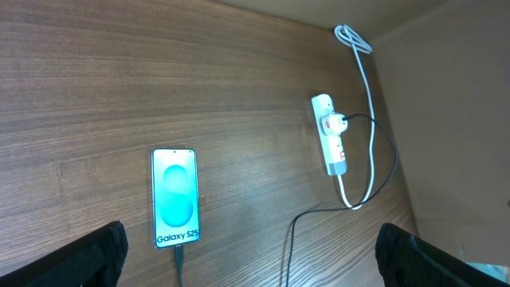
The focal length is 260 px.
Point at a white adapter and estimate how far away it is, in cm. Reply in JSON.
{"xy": [331, 126], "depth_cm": 60.5}
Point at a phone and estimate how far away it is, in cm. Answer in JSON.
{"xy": [174, 160], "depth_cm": 40.2}
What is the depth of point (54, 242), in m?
0.304
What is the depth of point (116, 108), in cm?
37.2
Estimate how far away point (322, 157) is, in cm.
63.7
